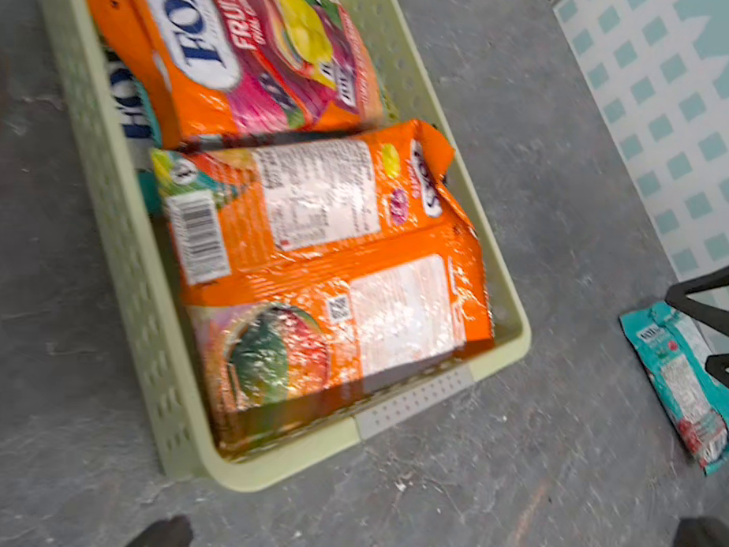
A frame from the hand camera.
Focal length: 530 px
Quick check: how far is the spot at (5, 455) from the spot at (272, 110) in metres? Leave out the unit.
0.185
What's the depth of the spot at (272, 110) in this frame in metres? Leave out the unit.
0.278
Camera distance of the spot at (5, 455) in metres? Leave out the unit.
0.244
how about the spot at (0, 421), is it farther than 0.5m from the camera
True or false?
false
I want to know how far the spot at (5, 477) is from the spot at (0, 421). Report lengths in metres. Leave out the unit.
0.022
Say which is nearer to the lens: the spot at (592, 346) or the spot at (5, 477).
spot at (5, 477)
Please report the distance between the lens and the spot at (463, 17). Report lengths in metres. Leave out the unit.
0.595
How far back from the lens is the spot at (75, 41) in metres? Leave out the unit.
0.268
